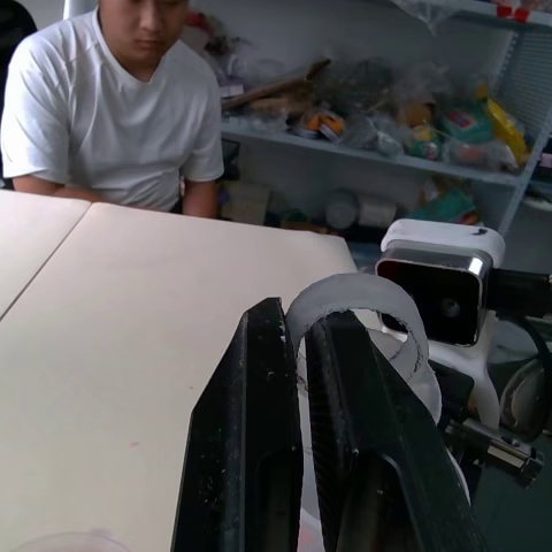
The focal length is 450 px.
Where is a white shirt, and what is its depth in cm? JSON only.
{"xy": [117, 108], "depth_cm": 90.5}
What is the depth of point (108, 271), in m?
0.52
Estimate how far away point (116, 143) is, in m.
0.94
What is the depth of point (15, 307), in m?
0.44
